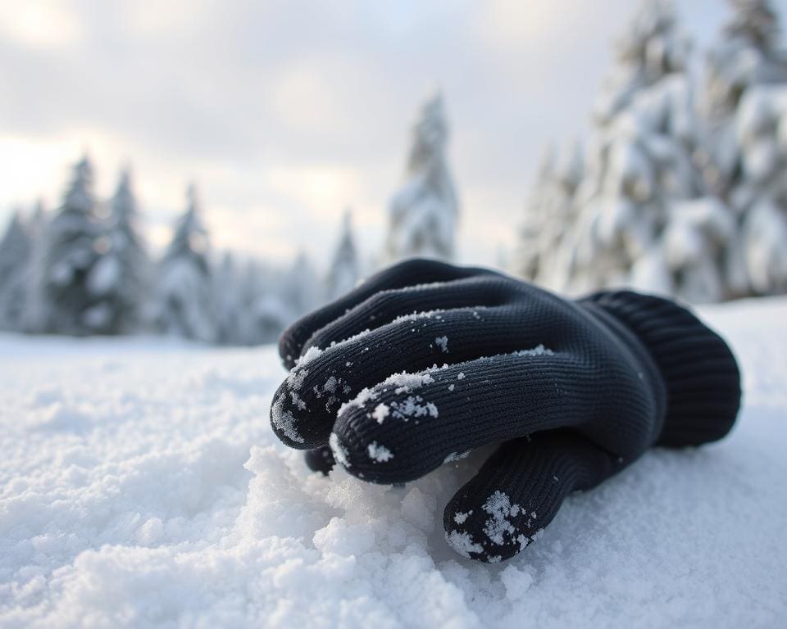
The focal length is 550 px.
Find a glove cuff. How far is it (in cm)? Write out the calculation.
Position in the image: (681, 366)
Edges: (629, 291), (725, 433)
Span in the image = √((725 − 629)² + (433 − 291)²) = 171 px
Actual span ≈ 8.2 cm
Depth = focal length × actual span / span in the image = 550 × 8.2 / 171 = 26.4 cm
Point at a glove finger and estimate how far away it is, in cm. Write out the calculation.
Position in the image: (391, 357)
Edges: (270, 409), (526, 313)
Span in the image = √((526 − 270)² + (409 − 313)²) = 273 px
Actual span ≈ 9.0 cm
Depth = focal length × actual span / span in the image = 550 × 9.0 / 273 = 18.1 cm
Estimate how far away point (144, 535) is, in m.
0.167
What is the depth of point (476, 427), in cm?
16.6
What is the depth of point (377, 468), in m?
0.151
